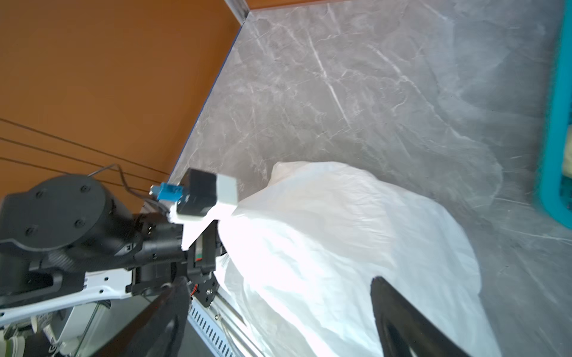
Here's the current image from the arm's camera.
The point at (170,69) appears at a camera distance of 61.9 centimeters.
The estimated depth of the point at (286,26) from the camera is 61.5 centimeters.
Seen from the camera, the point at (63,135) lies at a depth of 48.9 centimeters.
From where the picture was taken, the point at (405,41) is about 42.8 centimeters away.
